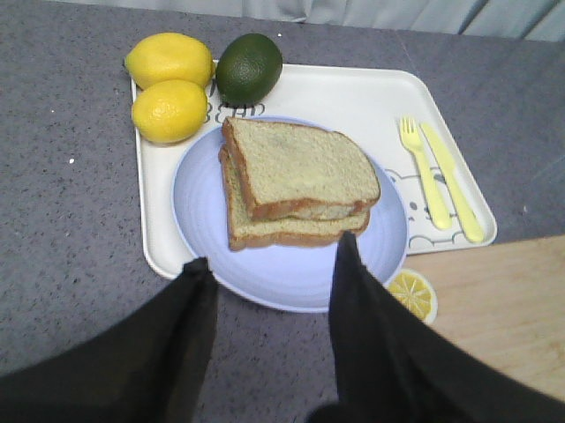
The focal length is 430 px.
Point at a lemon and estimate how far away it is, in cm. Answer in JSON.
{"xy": [169, 110], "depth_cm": 40.5}
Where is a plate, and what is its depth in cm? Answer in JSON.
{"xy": [277, 277], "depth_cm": 37.2}
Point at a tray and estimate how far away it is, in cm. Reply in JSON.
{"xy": [362, 103], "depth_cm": 54.9}
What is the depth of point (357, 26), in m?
0.642
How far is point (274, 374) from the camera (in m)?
0.351
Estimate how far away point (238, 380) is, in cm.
34.2
